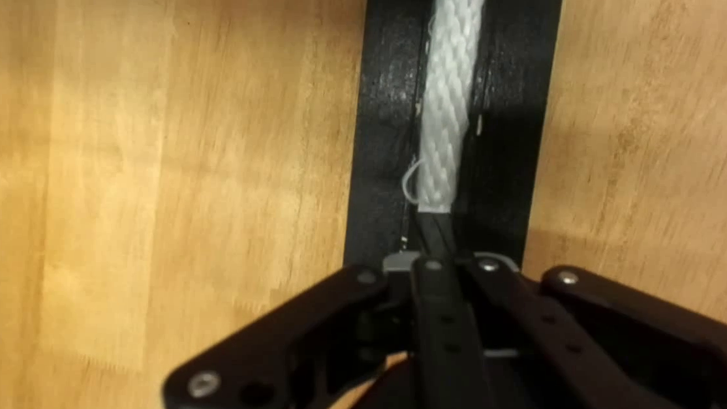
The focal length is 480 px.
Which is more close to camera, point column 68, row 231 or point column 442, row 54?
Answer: point column 442, row 54
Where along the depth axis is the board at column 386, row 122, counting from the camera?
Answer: approximately 180 millimetres
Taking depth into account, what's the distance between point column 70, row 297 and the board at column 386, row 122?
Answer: approximately 243 millimetres
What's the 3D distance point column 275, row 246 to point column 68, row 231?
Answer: approximately 137 millimetres
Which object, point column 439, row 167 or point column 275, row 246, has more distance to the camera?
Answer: point column 275, row 246
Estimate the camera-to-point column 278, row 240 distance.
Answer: approximately 260 millimetres
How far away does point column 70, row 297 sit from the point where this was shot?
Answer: approximately 297 millimetres
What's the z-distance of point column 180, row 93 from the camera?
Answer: approximately 260 millimetres
